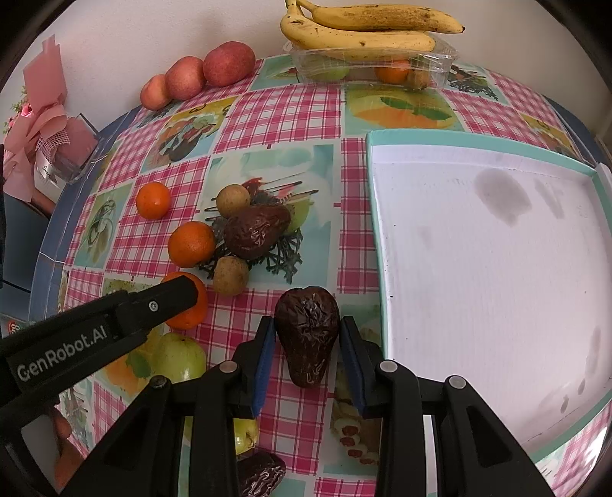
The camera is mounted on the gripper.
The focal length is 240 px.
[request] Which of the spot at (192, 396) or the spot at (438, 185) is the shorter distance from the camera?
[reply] Going with the spot at (192, 396).
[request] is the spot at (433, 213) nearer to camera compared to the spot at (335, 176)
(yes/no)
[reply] yes
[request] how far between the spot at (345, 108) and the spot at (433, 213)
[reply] Around 5.2 in.
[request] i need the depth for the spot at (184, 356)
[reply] Around 4.5 in.
